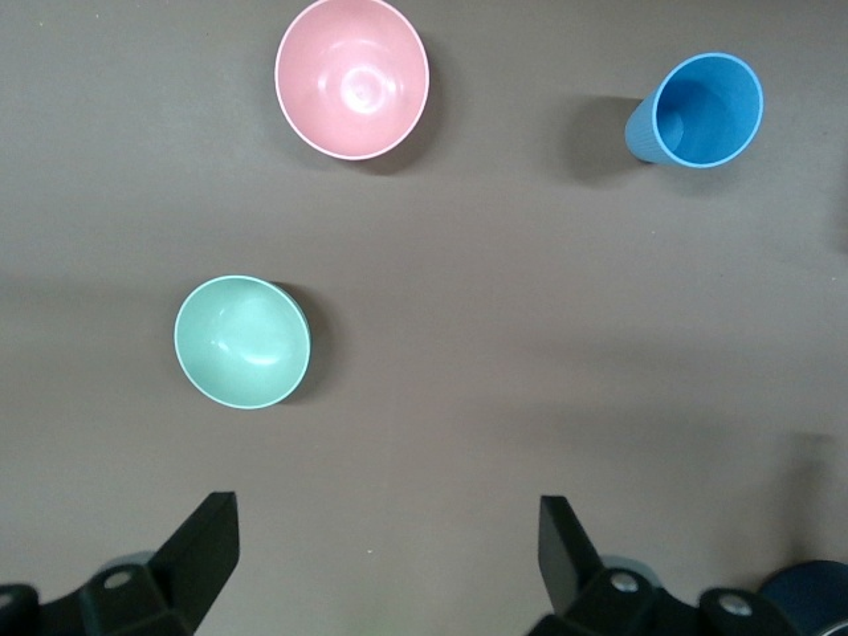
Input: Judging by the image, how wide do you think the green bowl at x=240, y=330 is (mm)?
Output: 130 millimeters
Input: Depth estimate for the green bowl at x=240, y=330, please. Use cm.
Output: Around 54.5 centimeters.
